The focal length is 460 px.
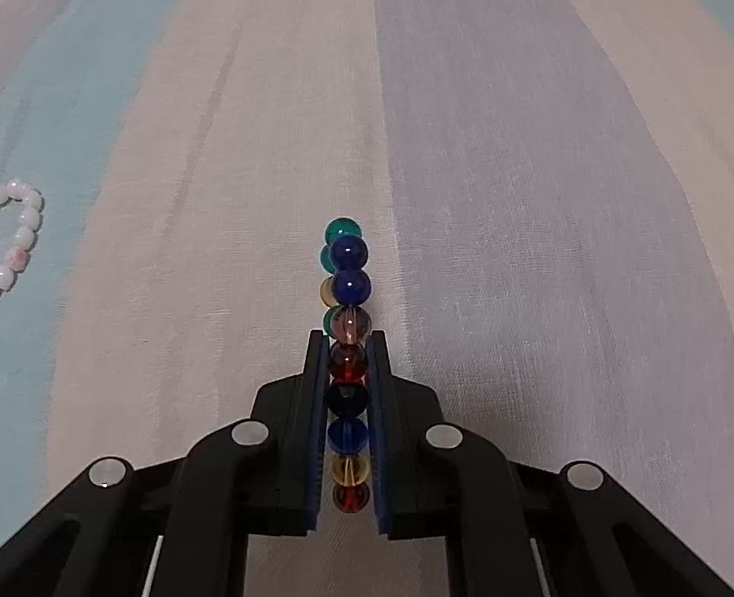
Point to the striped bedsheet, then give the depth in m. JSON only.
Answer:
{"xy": [488, 85], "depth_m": 0.218}

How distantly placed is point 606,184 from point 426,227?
0.303ft

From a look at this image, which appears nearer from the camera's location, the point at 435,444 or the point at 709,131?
the point at 435,444

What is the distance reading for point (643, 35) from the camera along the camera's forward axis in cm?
23.6

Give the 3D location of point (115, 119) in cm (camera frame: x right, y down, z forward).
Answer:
(-14.8, -10.1, 22.4)

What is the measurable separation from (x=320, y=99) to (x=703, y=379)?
0.23m

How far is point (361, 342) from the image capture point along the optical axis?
10.7 cm

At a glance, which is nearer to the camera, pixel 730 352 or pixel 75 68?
pixel 730 352

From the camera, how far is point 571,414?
0.16 meters

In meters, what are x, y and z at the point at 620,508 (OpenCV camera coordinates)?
(0.038, 0.033, 0.057)

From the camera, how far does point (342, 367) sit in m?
0.10

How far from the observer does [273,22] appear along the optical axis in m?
0.25

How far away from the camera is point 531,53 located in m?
0.23

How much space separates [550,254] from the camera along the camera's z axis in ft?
0.59

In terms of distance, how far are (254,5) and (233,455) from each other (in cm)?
30.0

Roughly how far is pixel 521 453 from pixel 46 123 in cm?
32.0

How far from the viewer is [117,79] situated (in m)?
0.24

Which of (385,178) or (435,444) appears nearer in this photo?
(435,444)

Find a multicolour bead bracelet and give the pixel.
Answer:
[348,285]

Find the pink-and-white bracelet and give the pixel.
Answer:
(1,244)
